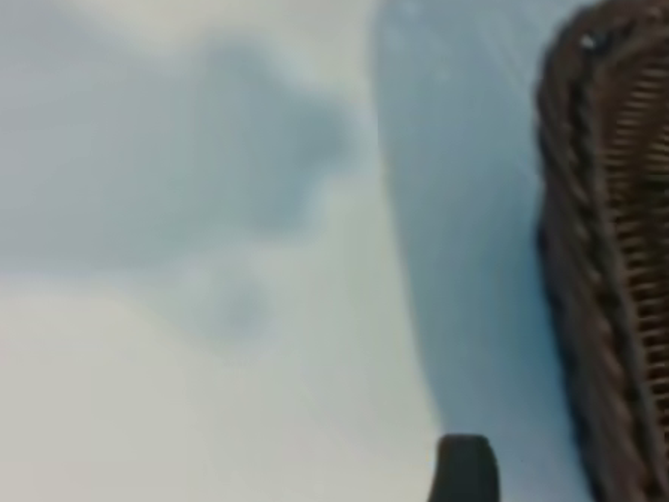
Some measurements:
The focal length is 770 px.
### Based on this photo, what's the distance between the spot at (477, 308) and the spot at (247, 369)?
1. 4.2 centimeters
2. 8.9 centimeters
2

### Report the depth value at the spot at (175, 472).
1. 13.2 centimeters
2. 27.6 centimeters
2

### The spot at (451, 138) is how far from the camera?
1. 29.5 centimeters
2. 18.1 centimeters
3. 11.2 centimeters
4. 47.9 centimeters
1

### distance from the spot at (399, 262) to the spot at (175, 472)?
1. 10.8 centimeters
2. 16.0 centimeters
1

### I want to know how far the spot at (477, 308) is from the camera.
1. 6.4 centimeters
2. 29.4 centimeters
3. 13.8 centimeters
2

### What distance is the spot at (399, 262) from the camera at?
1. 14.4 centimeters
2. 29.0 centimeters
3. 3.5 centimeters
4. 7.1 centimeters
2

